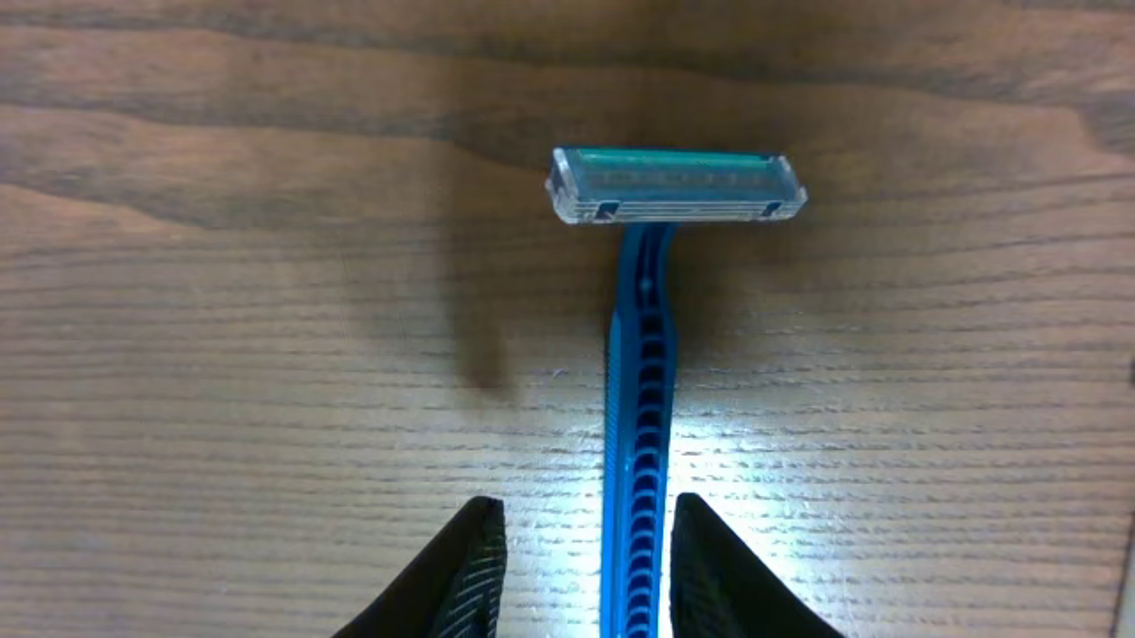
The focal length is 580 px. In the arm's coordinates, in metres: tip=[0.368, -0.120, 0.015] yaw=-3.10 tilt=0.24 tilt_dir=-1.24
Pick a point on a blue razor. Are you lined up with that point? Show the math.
Blue razor: at (644, 188)
Going straight down, the gripper lands at: (576, 456)
Error right in the image ≈ 0.010 m
Error up in the image ≈ 0.055 m
Image right, in the arm's axes = (cos(yaw), sin(yaw)) = (cos(-3.10), sin(-3.10)) = (-0.999, -0.042)
Image up, in the arm's axes = (-sin(yaw), cos(yaw)) = (0.042, -0.999)
Move = error right * image right + error up * image up = 0.010 * (-0.999, -0.042) + 0.055 * (0.042, -0.999) = (-0.008, -0.055) m
Goal = tip + move = (0.368, -0.120) + (-0.008, -0.055) = (0.360, -0.175) m
Distance to move = sqrt((-0.008)^2 + (-0.055)^2) = 0.056 m
Lined up (within 0.02 m)? 0.056 >= 0.02, so no
